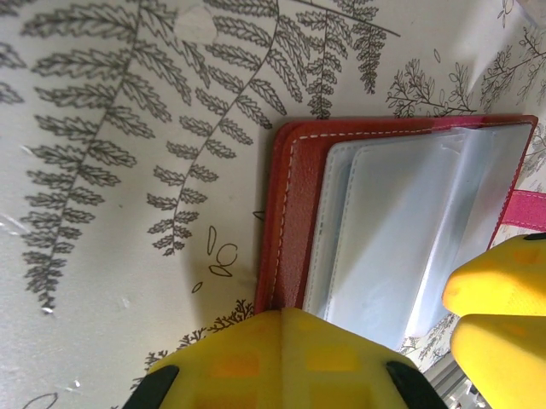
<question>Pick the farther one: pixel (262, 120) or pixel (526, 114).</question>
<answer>pixel (526, 114)</answer>
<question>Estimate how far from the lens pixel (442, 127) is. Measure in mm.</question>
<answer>107 mm</answer>
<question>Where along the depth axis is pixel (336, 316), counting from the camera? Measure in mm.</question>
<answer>102 mm</answer>
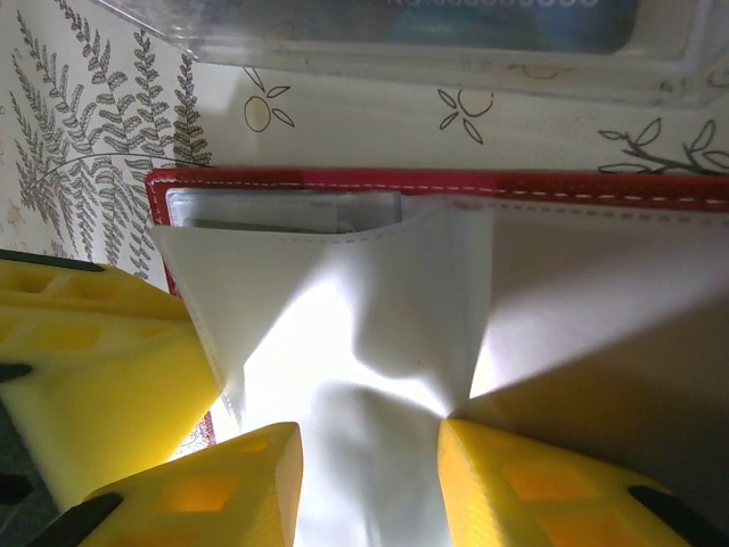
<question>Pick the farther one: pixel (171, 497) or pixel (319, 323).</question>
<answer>pixel (319, 323)</answer>
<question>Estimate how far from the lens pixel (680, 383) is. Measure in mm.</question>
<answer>66 mm</answer>
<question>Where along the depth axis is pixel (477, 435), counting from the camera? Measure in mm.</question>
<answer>81 mm</answer>
